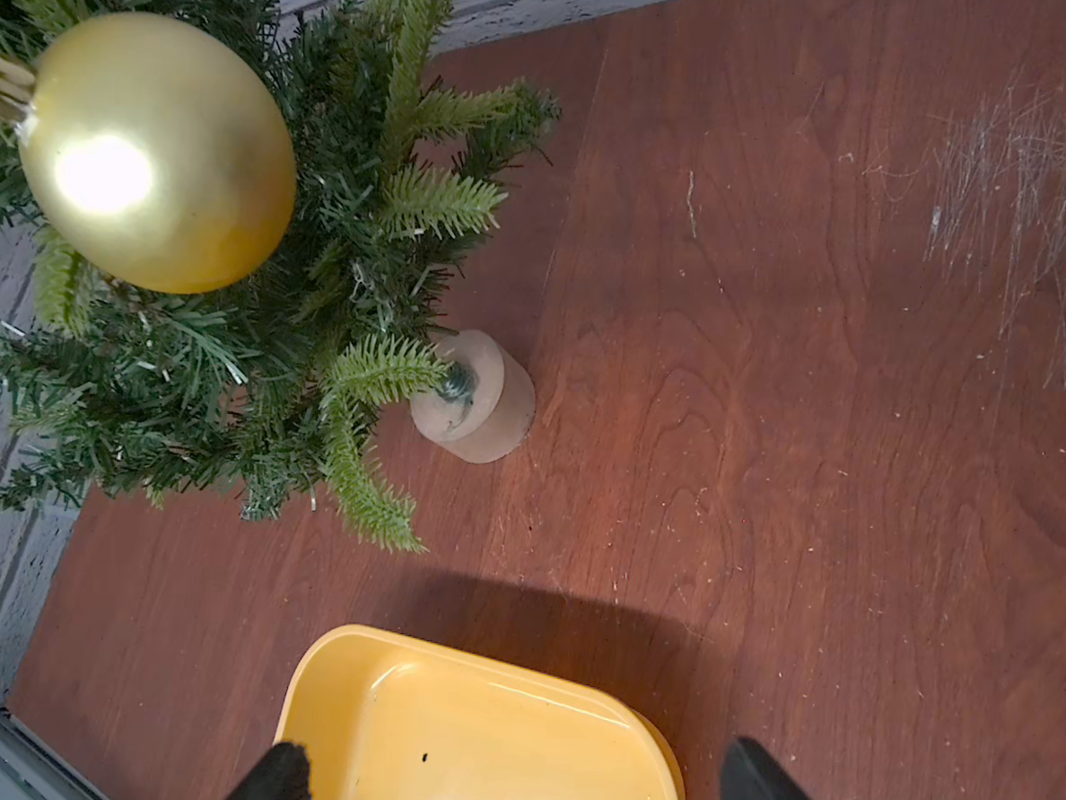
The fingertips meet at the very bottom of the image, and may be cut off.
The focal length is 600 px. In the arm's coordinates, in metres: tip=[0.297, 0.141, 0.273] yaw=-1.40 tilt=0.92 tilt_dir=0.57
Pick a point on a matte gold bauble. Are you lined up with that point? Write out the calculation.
Matte gold bauble: at (153, 134)
Where the gripper would land if it went straight down: (753, 710)
Offset right in the picture ≈ -0.063 m
Offset up in the picture ≈ 0.111 m
Picture right, in the arm's axes = (cos(yaw), sin(yaw)) = (cos(-1.40), sin(-1.40)) = (0.170, -0.985)
Picture up, in the arm's axes = (-sin(yaw), cos(yaw)) = (0.985, 0.170)
Move = offset right × picture right + offset up × picture up = -0.063 × (0.170, -0.985) + 0.111 × (0.985, 0.170) = (0.099, 0.081) m
Target = tip + move = (0.297, 0.141) + (0.099, 0.081) = (0.396, 0.222) m
Length of the move = √(0.099² + 0.081²) = 0.128 m
Lined up (within 0.02 m)? 0.128 ≥ 0.02, so no
